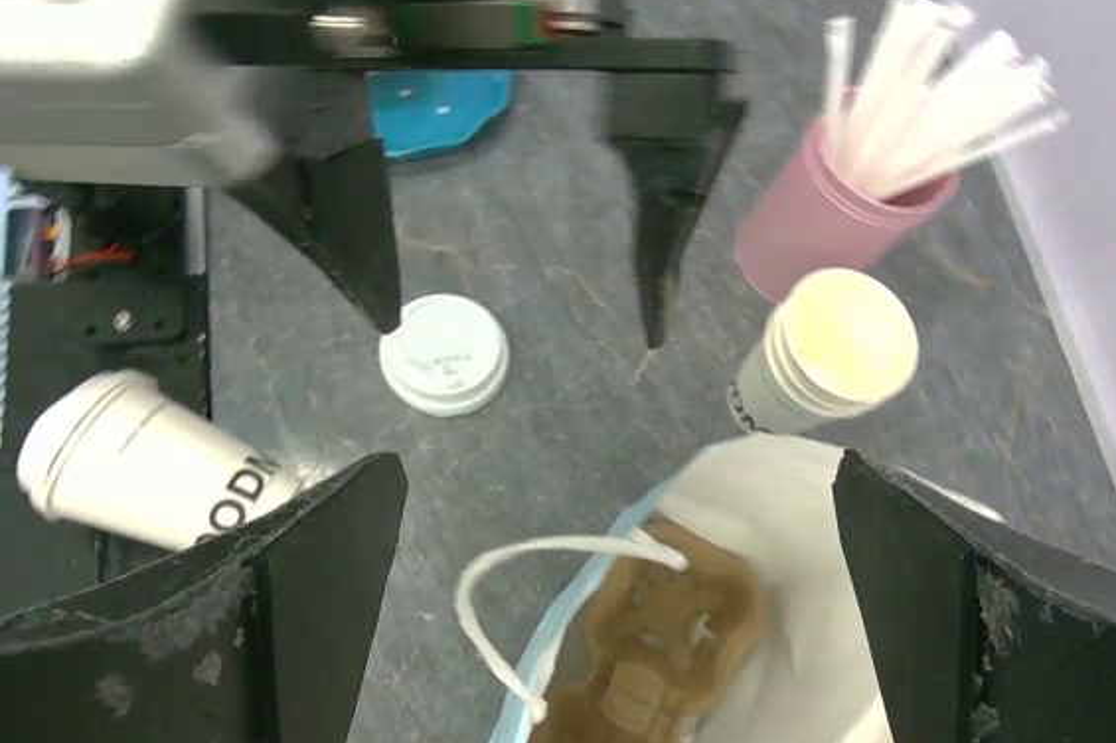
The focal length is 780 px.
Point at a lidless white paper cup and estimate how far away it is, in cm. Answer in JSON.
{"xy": [115, 459], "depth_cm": 41.1}
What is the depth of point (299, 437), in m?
0.518
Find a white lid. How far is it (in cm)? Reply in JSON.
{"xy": [445, 360], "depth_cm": 54.0}
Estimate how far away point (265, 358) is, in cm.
53.1
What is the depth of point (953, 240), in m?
0.718
